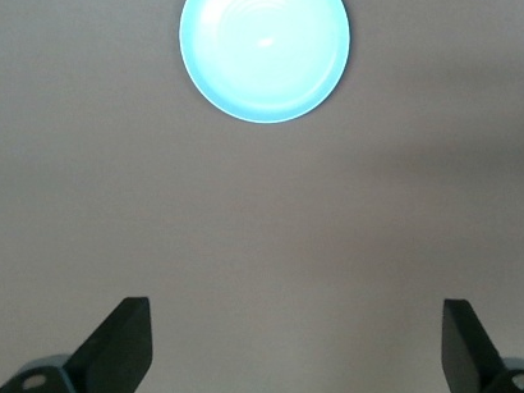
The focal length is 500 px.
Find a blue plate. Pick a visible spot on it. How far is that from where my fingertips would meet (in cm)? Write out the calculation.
Where the fingertips would meet: at (296, 327), depth ≈ 16.4 cm
Blue plate: at (265, 24), depth ≈ 55.0 cm
Ahead = object depth - fingertip depth = 55.0 - 16.4 = 38.6 cm
Right of the fingertips ≈ -5.9 cm
Down from the fingertips ≈ -19.0 cm
Straight-line distance = sqrt(ahead^2 + right^2 + down^2) = sqrt(38.6^2 + (-5.9)^2 + (-19.0)^2) = 43.4 cm
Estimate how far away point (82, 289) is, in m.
0.631
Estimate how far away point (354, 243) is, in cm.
60.9
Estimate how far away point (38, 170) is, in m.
0.597
